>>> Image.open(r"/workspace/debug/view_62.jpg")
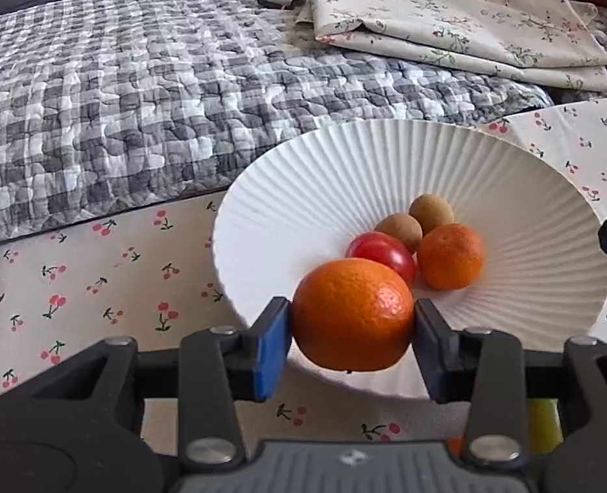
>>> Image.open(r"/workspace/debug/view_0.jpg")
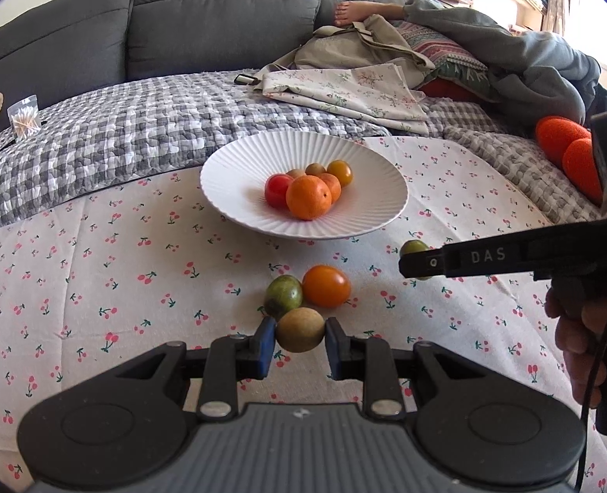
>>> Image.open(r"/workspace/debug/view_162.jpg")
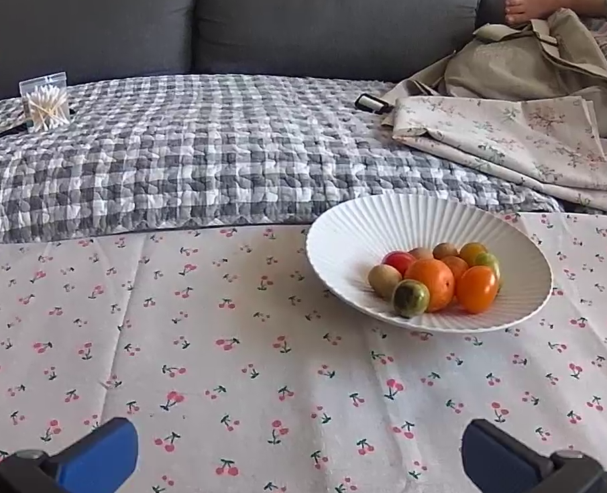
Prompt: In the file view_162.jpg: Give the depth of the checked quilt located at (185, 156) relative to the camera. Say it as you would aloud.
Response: Fifty-four centimetres.

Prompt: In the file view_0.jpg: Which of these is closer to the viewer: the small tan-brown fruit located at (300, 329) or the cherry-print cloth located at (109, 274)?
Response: The small tan-brown fruit.

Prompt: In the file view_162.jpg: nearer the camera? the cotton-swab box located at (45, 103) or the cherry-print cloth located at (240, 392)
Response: The cherry-print cloth.

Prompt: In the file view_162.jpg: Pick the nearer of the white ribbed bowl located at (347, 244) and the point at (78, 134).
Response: The white ribbed bowl located at (347, 244).

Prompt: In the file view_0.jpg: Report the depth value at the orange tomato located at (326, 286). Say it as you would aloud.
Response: Twenty-one centimetres.

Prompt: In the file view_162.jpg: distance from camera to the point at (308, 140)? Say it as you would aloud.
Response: Fifty-nine centimetres.

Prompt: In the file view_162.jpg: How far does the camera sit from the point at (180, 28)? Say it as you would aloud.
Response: Ninety-four centimetres.

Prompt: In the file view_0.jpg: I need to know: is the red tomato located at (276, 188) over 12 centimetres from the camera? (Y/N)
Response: Y.

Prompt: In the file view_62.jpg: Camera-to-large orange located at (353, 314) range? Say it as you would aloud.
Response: Thirteen centimetres.

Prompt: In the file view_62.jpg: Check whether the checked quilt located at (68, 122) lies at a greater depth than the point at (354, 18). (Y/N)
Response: N.

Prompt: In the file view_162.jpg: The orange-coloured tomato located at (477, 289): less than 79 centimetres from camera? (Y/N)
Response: Y.

